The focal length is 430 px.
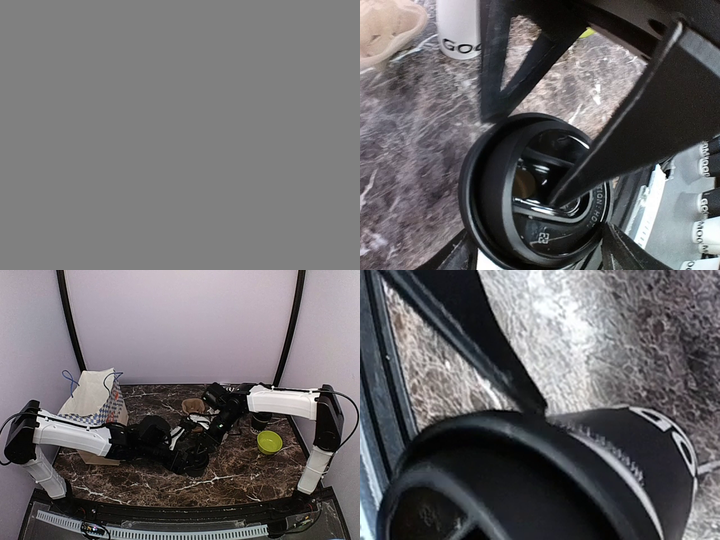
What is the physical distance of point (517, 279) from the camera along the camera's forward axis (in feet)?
0.745

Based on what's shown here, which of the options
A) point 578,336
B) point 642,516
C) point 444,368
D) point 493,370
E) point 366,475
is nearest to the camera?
point 642,516

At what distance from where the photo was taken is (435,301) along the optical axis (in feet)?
0.286

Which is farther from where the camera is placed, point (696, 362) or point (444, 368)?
point (444, 368)

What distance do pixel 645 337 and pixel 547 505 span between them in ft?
0.433

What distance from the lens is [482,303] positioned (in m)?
0.094

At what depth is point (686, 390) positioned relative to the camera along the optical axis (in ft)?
0.612

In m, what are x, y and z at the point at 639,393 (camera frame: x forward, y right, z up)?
(0.198, 0.047, 0.005)

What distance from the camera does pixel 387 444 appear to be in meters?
0.296

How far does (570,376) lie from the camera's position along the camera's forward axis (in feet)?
0.710

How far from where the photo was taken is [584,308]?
0.684 feet

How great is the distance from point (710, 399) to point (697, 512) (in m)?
0.054

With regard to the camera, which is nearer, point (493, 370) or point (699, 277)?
point (493, 370)

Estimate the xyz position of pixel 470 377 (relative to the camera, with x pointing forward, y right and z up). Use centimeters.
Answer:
(24.9, -4.0, 1.5)

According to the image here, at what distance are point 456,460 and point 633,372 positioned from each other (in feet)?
0.419

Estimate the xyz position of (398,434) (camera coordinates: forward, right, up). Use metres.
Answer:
(0.289, -0.098, -0.022)

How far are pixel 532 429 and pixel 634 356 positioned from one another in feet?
0.401

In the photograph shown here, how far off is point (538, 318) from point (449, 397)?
7.7 cm

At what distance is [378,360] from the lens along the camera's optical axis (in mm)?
293

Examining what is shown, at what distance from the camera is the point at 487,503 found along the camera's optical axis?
0.258 feet

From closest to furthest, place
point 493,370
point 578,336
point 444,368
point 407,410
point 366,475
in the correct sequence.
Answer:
point 493,370 < point 578,336 < point 444,368 < point 407,410 < point 366,475

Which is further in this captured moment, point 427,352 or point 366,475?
point 366,475

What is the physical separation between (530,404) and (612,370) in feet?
0.324
